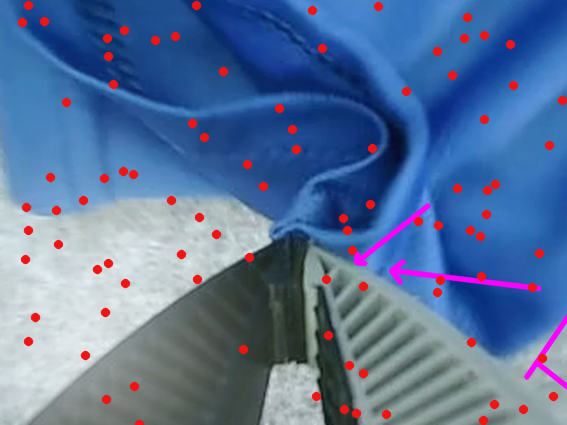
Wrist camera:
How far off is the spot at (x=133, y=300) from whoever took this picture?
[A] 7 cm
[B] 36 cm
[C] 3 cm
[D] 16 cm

D

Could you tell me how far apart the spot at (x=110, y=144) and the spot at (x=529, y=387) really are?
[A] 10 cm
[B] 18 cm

A

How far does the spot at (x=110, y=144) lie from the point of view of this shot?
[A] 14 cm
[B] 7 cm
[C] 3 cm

A

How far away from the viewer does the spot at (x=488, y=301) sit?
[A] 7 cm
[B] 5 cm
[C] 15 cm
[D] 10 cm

C

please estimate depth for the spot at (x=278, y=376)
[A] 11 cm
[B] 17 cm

B

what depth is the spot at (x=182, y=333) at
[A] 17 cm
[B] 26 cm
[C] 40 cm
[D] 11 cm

D

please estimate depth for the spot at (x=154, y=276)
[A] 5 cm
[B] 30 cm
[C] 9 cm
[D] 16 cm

D

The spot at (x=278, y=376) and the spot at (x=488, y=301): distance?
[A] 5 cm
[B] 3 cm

A

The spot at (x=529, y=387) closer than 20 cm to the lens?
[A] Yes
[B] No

A

